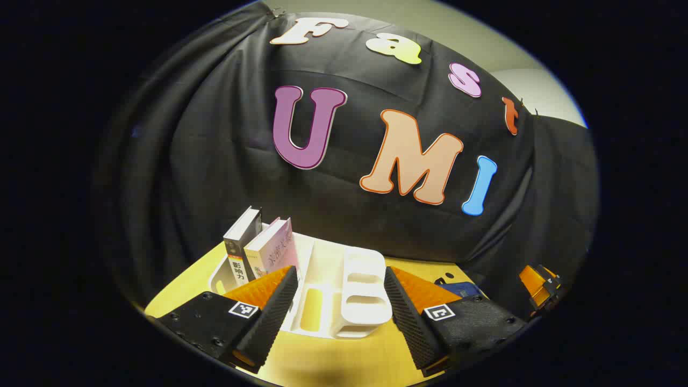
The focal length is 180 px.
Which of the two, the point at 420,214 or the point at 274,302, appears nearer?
the point at 274,302

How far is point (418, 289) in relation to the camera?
96mm

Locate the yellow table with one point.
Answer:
(333,360)

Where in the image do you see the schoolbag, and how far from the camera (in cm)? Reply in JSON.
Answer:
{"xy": [459, 289], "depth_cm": 41.8}

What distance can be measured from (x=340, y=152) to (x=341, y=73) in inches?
12.01

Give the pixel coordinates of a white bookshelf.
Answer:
(344, 290)

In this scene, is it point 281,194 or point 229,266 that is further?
point 281,194

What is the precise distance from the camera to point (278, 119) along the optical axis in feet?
1.542

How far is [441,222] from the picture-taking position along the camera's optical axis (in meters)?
0.603

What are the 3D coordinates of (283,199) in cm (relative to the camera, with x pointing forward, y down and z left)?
(58.1, 1.2, 21.7)

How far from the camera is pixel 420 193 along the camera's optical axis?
550 millimetres

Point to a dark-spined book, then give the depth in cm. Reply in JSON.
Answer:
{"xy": [241, 242], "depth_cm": 24.2}

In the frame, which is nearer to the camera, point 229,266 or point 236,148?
point 229,266

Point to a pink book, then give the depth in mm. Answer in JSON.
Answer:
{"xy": [274, 250], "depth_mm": 296}

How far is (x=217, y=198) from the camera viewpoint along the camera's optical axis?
525 mm

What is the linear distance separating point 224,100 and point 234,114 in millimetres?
81

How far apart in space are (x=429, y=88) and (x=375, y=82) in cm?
20.7

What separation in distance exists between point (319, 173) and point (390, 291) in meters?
0.467

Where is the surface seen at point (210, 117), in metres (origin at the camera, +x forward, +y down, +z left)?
(0.391, -0.306, 0.456)

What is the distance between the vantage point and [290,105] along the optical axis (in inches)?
17.76

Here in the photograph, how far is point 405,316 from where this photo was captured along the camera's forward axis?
7.6 centimetres

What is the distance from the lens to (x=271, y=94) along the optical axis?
438mm
